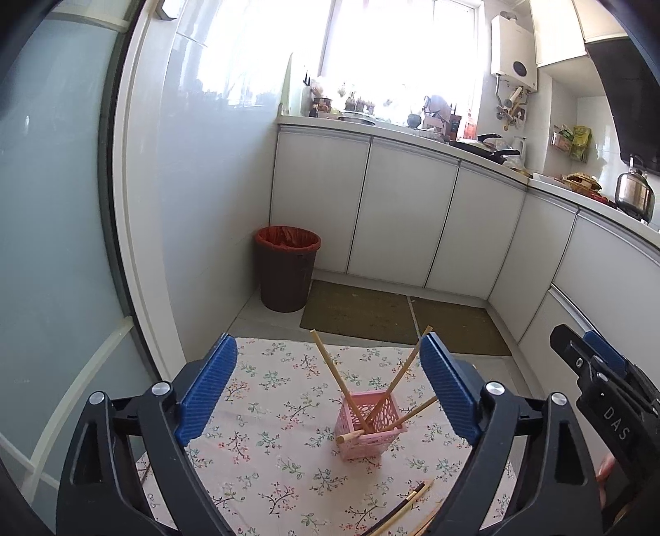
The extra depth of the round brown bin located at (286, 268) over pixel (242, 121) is 29 centimetres.
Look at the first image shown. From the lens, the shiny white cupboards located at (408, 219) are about 107 centimetres away.
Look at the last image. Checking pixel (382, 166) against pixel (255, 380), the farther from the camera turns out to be pixel (382, 166).
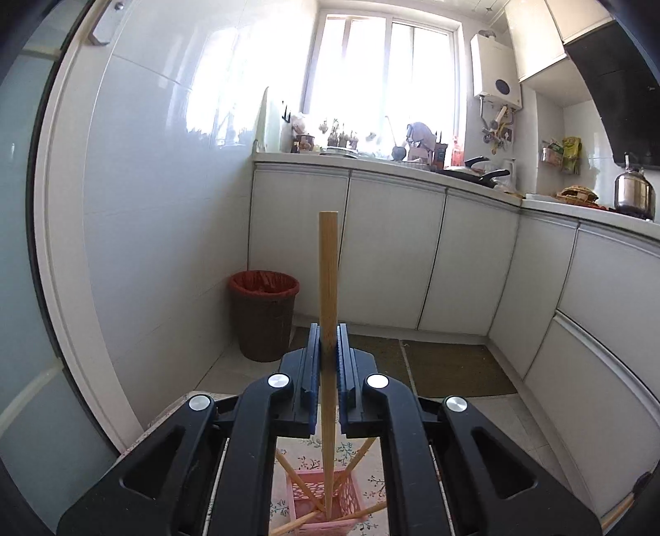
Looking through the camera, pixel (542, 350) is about 66 centimetres away.
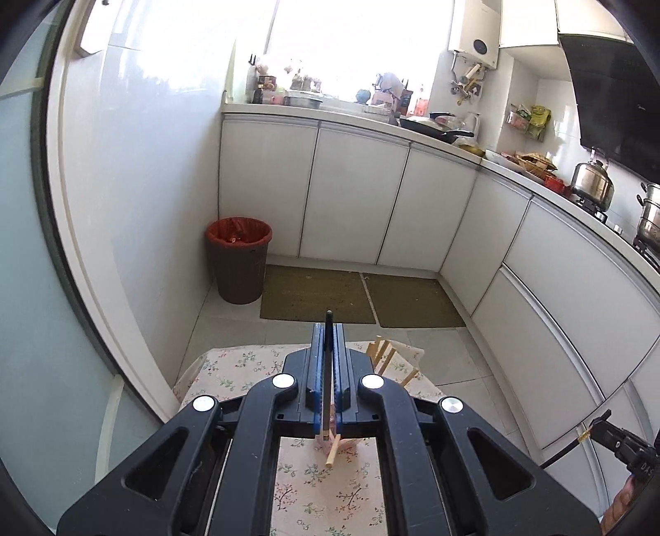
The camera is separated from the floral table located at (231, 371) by 49 centimetres.
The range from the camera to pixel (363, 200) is 110 centimetres.
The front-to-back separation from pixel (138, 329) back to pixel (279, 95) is 87 centimetres.
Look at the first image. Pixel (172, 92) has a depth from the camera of 32 centimetres.
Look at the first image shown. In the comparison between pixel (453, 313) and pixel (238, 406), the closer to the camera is pixel (238, 406).
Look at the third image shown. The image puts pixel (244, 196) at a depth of 103 centimetres.
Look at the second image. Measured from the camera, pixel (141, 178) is 39 centimetres away.
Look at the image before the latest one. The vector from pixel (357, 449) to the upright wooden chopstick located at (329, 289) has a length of 37 centimetres.
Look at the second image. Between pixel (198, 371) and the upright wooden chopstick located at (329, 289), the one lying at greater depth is pixel (198, 371).
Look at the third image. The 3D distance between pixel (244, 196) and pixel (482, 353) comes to 129 centimetres.
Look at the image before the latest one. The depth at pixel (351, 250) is 103 centimetres.
